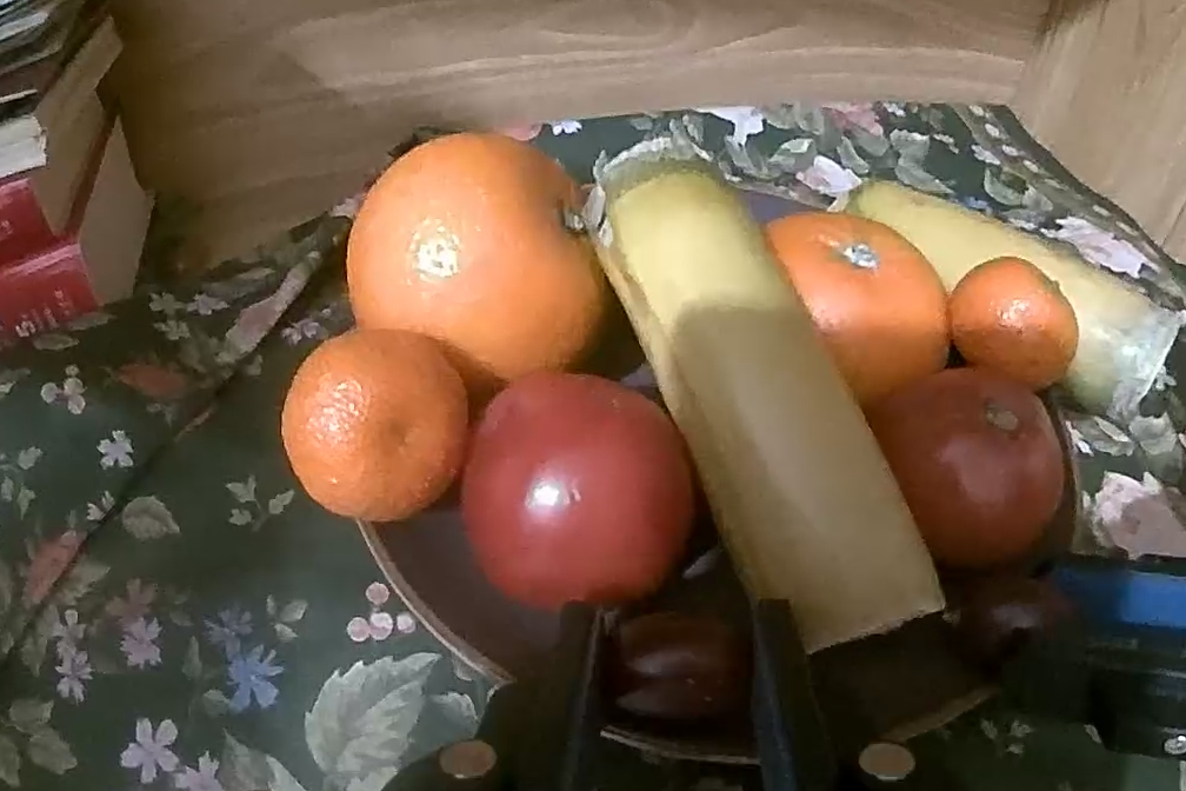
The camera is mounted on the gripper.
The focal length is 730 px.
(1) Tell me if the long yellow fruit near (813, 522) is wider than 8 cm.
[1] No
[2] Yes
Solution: [1] No
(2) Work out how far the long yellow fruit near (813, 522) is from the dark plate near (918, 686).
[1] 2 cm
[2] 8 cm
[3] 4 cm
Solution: [3] 4 cm
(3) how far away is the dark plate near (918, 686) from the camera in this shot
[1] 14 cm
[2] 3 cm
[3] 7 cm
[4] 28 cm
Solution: [1] 14 cm
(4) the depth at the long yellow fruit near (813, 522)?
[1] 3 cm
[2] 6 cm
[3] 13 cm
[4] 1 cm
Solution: [3] 13 cm
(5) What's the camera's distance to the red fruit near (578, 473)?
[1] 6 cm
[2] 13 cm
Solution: [2] 13 cm
